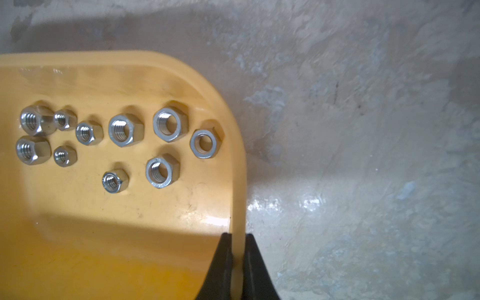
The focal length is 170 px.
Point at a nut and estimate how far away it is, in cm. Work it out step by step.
Position in the image: (125, 126)
Opposite edges: (123, 114), (128, 145)
Apparent span = sqrt((128 - 123)^2 + (145 - 114)^2) = 31 px
Real span ≈ 2.4 cm
Depth = focal length * real span / apparent span = 170 * 2.4 / 31 = 13.2 cm
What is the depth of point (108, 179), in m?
0.15
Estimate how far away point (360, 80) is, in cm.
12.5
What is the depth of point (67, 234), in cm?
16.8
